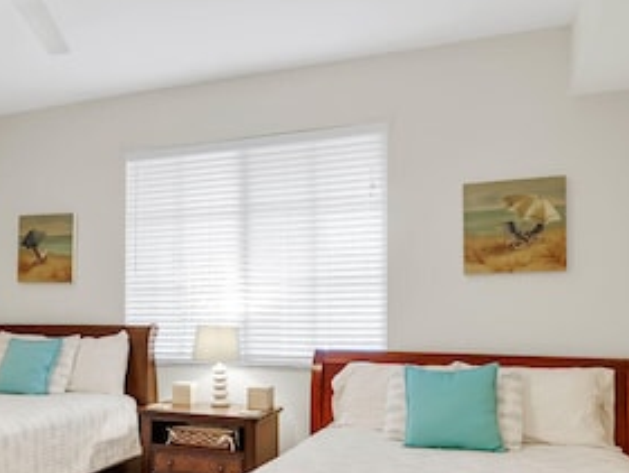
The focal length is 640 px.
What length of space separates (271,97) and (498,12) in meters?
1.30

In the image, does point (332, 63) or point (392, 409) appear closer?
point (392, 409)

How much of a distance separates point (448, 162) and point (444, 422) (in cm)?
153

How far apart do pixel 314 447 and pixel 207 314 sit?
153cm

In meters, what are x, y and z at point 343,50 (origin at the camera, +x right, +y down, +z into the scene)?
(0.13, -1.01, 3.77)

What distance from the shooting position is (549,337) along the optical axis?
3.47 metres

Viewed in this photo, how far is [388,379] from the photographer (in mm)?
3270

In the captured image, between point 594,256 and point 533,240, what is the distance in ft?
0.95

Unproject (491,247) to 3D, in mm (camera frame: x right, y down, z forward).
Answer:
(902, 81, 3581)

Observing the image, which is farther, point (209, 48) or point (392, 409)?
point (209, 48)

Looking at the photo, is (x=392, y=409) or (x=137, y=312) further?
(x=137, y=312)

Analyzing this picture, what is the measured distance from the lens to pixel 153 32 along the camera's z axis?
3.36 m

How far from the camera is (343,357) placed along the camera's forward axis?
358cm

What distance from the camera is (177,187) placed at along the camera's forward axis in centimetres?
414

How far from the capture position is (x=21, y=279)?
4341mm

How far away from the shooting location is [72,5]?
9.86ft

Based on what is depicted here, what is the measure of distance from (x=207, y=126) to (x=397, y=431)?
2.26 meters

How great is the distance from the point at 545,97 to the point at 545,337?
123cm

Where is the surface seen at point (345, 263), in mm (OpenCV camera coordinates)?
(162, 171, 3803)

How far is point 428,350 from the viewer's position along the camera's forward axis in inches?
141

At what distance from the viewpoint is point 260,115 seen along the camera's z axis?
4.03m
